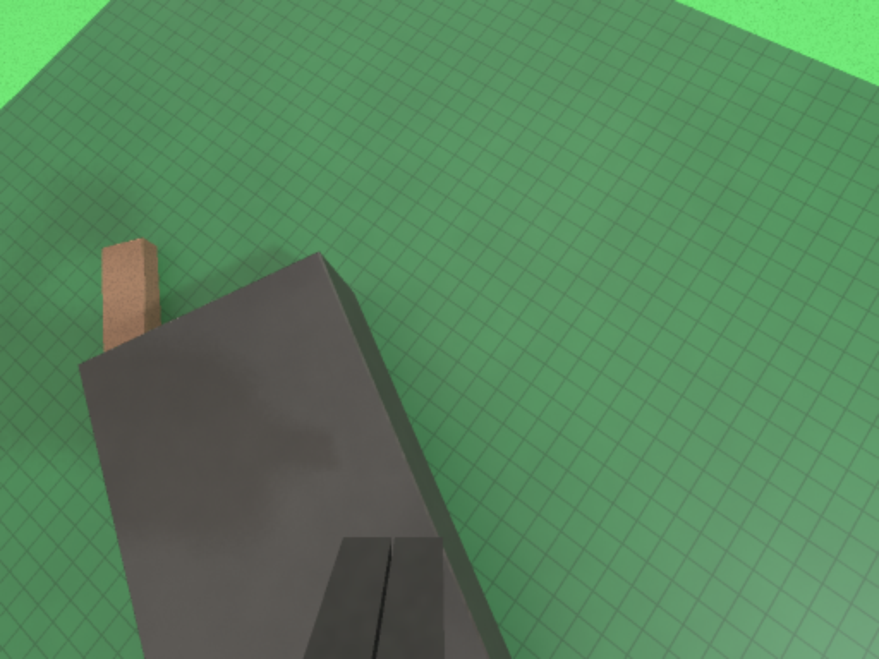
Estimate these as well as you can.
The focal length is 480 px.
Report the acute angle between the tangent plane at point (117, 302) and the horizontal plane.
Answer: 0°
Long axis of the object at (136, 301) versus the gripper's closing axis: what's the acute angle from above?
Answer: 77°
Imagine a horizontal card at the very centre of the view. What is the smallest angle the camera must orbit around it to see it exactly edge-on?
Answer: 73°
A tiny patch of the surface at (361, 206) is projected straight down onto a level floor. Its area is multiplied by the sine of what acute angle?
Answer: 90°
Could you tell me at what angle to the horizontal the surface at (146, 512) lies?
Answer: 0°
